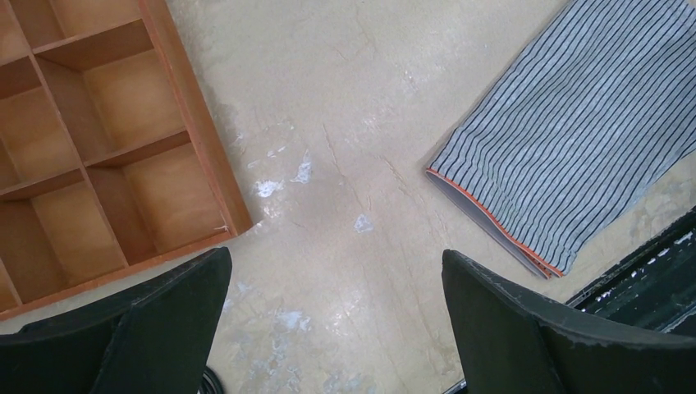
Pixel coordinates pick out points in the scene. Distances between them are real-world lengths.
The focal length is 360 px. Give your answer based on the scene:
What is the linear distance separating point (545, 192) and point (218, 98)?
1.000 ft

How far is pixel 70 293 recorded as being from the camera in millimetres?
268

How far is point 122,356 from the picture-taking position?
0.078 m

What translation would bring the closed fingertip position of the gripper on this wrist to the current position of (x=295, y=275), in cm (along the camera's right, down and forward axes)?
(-4.4, 4.6, 17.5)

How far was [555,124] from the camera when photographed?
1.045 ft

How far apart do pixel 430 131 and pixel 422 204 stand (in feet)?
0.215

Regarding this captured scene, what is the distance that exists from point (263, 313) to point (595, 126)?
0.349 metres

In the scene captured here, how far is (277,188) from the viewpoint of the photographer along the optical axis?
315 mm

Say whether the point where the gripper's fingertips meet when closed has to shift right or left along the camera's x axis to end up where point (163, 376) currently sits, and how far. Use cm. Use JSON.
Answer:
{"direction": "left", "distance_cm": 4.4}

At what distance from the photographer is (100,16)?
29.2 centimetres

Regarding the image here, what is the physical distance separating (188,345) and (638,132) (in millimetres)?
395

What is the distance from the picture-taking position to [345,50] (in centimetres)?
30.4

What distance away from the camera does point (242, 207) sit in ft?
1.001

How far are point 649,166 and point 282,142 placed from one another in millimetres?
339

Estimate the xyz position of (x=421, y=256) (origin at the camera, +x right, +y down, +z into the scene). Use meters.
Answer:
(0.063, 0.053, 0.326)

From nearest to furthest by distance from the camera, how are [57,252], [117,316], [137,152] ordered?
[117,316] → [137,152] → [57,252]

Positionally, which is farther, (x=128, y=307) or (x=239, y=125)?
(x=239, y=125)

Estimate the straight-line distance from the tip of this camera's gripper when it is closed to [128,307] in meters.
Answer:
0.079

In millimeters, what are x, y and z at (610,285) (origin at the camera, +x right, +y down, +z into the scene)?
(246, 83, 334)

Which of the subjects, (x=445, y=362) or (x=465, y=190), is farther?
(x=445, y=362)

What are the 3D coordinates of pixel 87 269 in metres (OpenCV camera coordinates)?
(-0.234, 0.063, 0.309)

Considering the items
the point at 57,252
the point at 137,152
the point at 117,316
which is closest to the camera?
the point at 117,316

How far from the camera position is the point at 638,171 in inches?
12.85

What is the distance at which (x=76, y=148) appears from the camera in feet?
0.845

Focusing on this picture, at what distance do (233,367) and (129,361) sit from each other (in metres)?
0.284

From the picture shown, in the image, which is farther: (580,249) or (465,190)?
(580,249)

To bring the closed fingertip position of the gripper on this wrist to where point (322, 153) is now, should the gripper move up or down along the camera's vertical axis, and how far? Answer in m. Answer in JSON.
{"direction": "up", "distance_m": 0.065}
